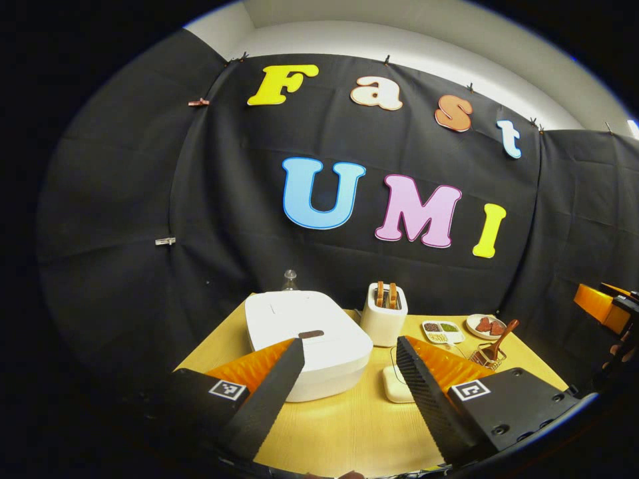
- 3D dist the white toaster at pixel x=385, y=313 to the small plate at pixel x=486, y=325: 50.9cm.
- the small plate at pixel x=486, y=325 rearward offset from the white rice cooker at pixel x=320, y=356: 28.6cm.
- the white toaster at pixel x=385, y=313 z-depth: 54.5cm.
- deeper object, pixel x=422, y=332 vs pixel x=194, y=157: Pixel x=194, y=157.
